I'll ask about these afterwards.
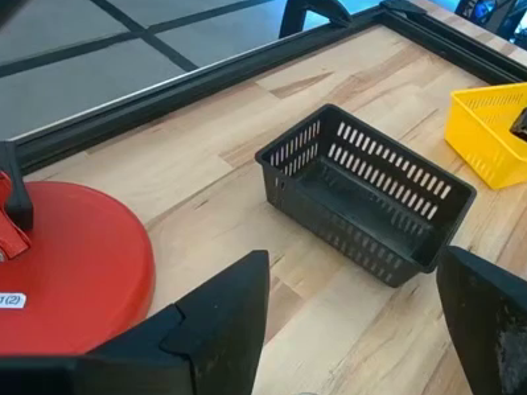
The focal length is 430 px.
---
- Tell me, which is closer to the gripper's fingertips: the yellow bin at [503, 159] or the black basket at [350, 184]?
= black basket
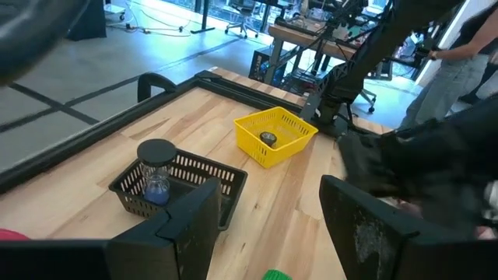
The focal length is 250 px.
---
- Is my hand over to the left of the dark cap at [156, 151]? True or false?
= false
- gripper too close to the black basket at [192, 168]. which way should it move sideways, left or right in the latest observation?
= right
